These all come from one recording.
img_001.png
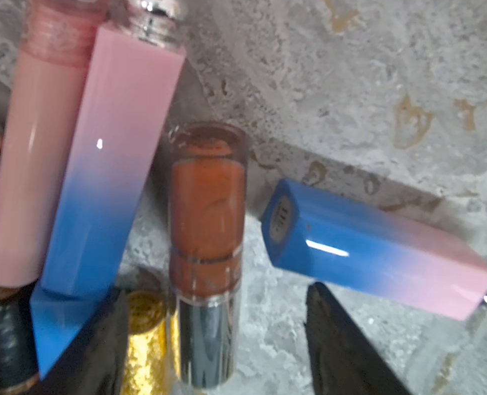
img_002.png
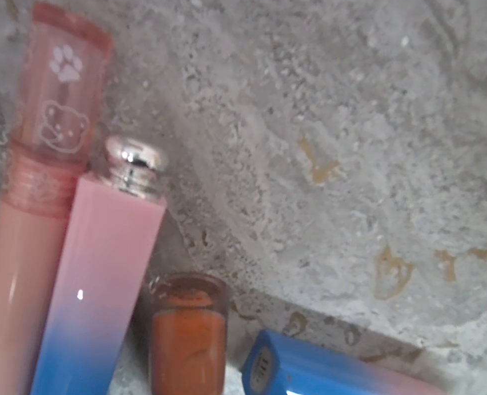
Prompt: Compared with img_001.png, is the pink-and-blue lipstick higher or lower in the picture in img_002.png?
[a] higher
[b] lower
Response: [b] lower

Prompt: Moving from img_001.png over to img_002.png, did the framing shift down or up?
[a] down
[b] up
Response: [b] up

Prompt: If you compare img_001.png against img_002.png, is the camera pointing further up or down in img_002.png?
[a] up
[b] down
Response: [a] up

